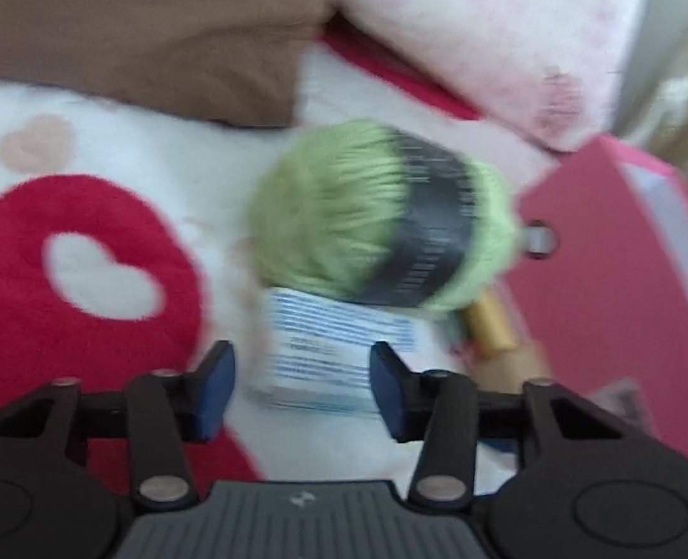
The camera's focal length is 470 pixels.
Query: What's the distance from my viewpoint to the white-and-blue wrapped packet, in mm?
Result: 172
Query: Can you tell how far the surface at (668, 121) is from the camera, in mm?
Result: 658
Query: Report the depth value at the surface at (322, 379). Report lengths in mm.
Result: 168
